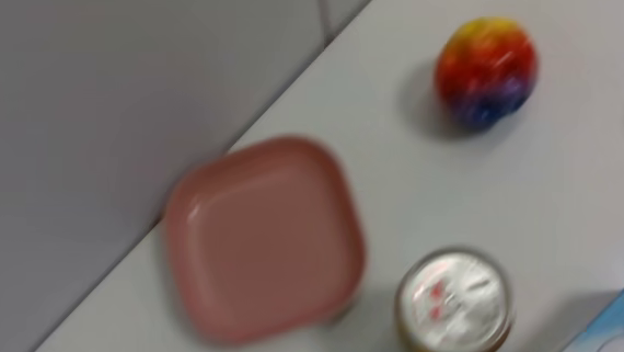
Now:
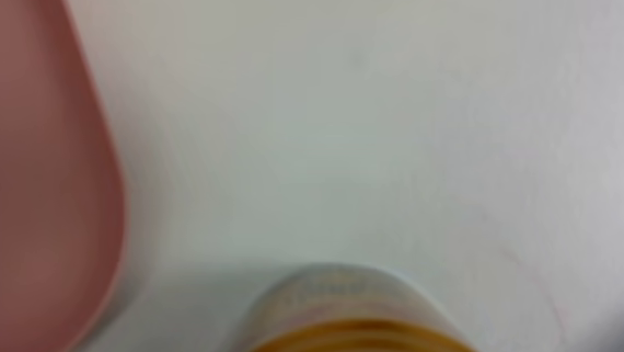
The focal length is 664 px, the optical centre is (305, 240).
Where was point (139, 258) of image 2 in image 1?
[359, 284]
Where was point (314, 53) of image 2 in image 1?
[419, 209]
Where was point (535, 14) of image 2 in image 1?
[496, 192]
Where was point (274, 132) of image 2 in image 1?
[406, 236]
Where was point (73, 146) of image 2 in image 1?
[337, 244]
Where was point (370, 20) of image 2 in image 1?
[438, 197]
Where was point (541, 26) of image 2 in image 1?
[499, 196]
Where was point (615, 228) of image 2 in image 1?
[541, 266]
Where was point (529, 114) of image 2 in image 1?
[500, 226]
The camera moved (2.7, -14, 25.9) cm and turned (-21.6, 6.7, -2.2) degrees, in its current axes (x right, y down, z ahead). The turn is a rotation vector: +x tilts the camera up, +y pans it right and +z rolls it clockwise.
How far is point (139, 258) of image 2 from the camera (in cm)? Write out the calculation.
In image 1: (359, 284)
Lens distortion: small
Corrected for the turn = (359, 284) rotated by (21.6, -6.7, 2.2) degrees = (284, 27)
Shift in y = 27 − 258 = -231 px
Pixels from centre = 27 − 240 = -213 px
Depth = (focal length × move down − pixels from centre × move ahead) ÷ shift = (664 × (-14) − (-213) × 25.9) ÷ (-231) = (-9296 − (-5516.7)) ÷ (-231) = -3779.3 ÷ (-231) = 16.4 cm
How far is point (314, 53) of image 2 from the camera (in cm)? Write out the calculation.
In image 1: (419, 209)
Lens distortion: small
Corrected for the turn = (419, 209) rotated by (21.6, -6.7, 2.2) degrees = (353, -54)
Shift in y = -54 − 53 = -107 px
Pixels from centre = -54 − 240 = -294 px
Depth = (focal length × move down − pixels from centre × move ahead) ÷ shift = (664 × (-14) − (-294) × 25.9) ÷ (-107) = (-9296 − (-7614.6)) ÷ (-107) = -1681.4 ÷ (-107) = 15.7 cm
